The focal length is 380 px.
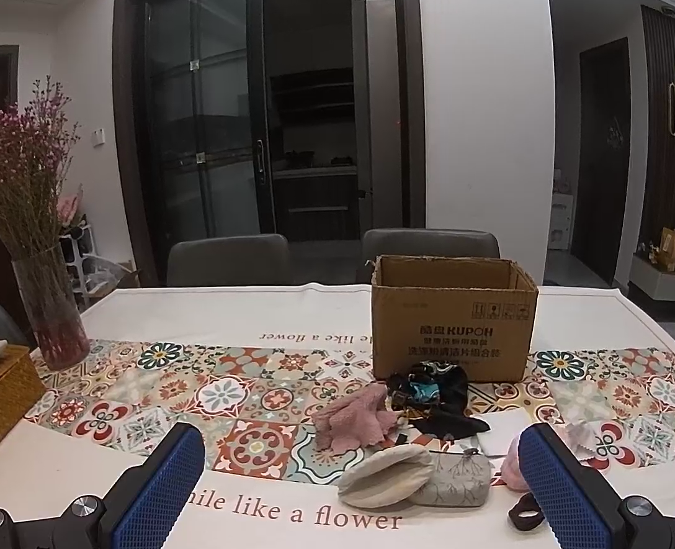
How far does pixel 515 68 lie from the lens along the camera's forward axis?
4.439 ft

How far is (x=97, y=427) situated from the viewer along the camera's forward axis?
47.3cm

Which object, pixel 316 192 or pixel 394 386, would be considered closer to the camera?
pixel 394 386

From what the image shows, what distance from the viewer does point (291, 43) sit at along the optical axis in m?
3.299

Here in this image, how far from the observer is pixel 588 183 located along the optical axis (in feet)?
9.877

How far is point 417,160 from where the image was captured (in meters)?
1.581

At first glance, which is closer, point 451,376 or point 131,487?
point 131,487

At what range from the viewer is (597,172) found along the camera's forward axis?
9.314 ft

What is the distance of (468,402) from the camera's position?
1.523 feet

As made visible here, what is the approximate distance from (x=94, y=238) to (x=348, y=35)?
286.2 centimetres

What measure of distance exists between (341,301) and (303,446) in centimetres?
43.1

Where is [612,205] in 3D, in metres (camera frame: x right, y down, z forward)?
(2.295, -0.653, 2.584)

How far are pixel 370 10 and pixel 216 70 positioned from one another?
31.77 inches

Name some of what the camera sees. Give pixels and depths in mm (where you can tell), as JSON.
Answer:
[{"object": "pink knit cloth", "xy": [353, 423], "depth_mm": 436}, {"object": "black patterned cloth", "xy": [428, 386], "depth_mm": 469}, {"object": "grey pouch", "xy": [453, 482], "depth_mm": 335}, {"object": "dark brown hair tie", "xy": [524, 513]}, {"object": "beige pouch", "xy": [384, 476], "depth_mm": 347}, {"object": "open cardboard box", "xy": [456, 318], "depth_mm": 495}]

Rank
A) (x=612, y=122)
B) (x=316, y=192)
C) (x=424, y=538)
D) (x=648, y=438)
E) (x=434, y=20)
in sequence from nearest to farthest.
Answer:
(x=424, y=538) < (x=648, y=438) < (x=434, y=20) < (x=612, y=122) < (x=316, y=192)

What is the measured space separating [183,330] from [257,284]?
0.279 m

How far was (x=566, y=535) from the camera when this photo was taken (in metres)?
0.064

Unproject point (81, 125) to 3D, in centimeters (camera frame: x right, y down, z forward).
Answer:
(-146.3, -89.1, 170.8)
